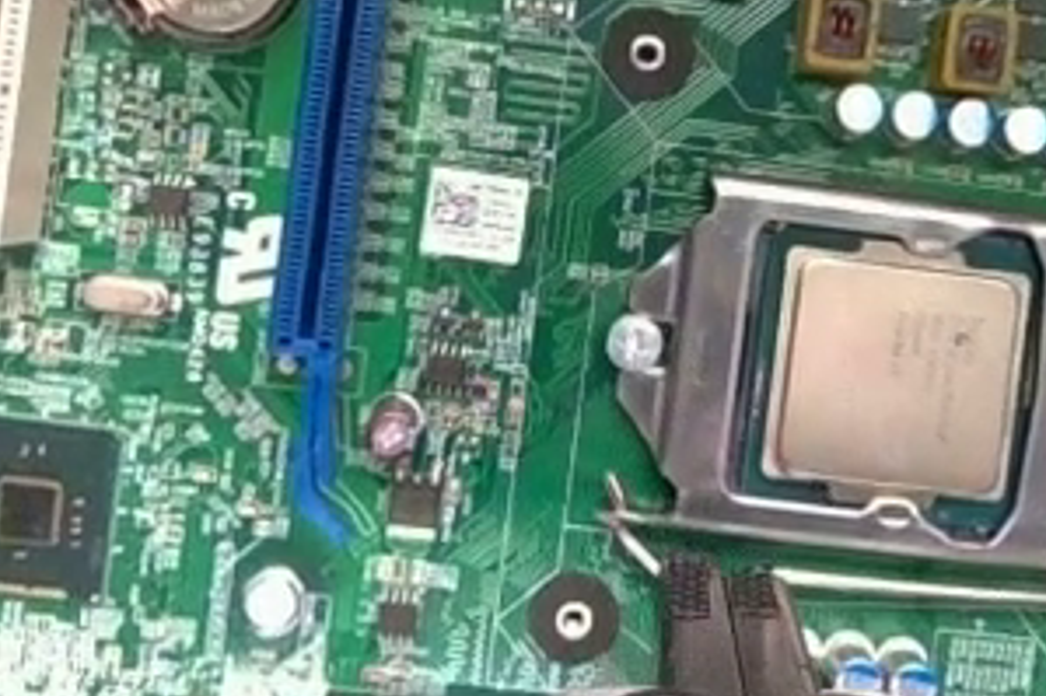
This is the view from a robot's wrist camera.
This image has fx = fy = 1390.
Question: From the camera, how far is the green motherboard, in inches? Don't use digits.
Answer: Seven inches.

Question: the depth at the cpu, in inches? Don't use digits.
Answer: Seven inches.

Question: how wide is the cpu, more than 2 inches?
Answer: Nope.

